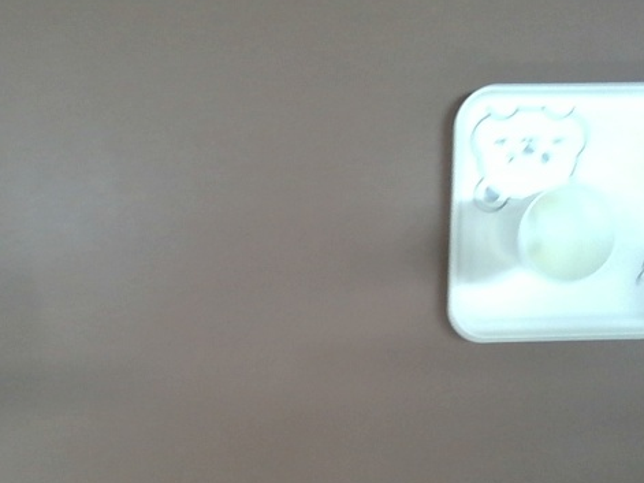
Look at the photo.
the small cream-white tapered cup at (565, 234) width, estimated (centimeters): 9
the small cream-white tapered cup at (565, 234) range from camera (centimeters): 47
